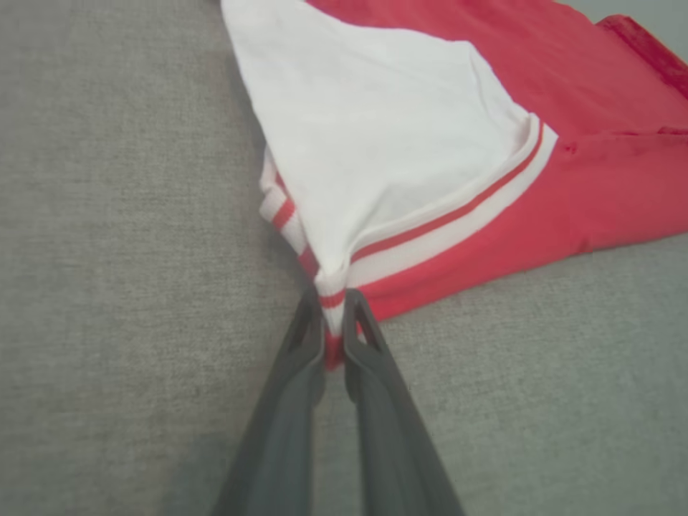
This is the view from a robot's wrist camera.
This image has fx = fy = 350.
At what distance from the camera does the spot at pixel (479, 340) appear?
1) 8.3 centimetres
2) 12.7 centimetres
2)
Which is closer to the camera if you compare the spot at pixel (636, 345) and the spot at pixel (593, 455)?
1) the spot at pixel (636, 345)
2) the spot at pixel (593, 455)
2)
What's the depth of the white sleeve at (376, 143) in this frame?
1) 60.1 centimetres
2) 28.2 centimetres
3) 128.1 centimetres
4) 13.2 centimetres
4)
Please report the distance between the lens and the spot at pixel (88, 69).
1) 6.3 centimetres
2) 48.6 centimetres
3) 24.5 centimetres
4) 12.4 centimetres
4)
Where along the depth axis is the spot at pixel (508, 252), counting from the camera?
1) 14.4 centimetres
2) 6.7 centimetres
1)
